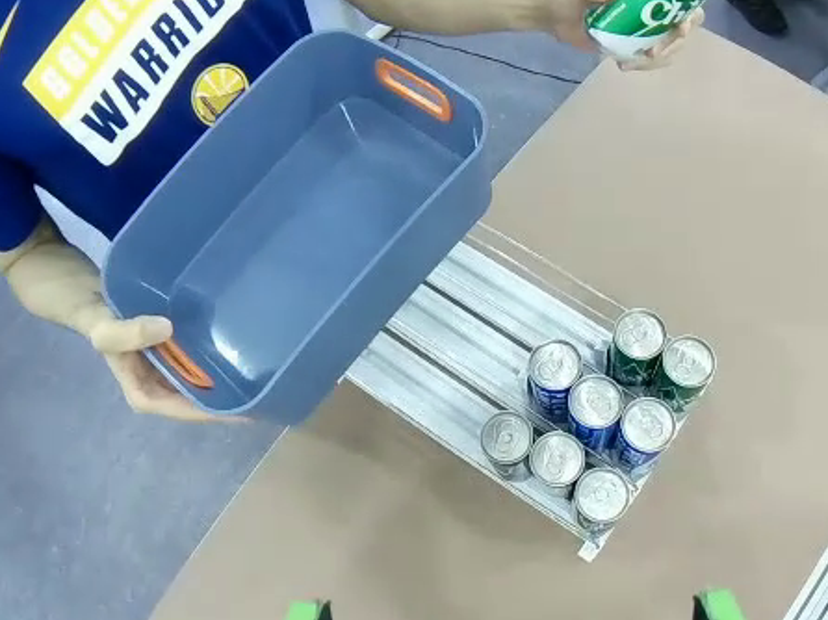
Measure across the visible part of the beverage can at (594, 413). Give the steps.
Physical size ≈ 4.8 cm
Edge pixels: (569, 413), (621, 413)
Size in the image = 621 - 569 = 52 px
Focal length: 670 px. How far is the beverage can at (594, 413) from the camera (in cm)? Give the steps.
Depth = focal length × physical size / size in the image = 670 × 4.8 / 52 = 61.8 cm
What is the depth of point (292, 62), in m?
0.51
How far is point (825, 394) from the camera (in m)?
0.74
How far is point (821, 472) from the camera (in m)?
0.72
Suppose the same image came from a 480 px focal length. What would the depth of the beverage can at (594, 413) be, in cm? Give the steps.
Depth = focal length × physical size / size in the image = 480 × 4.8 / 52 = 44.3 cm
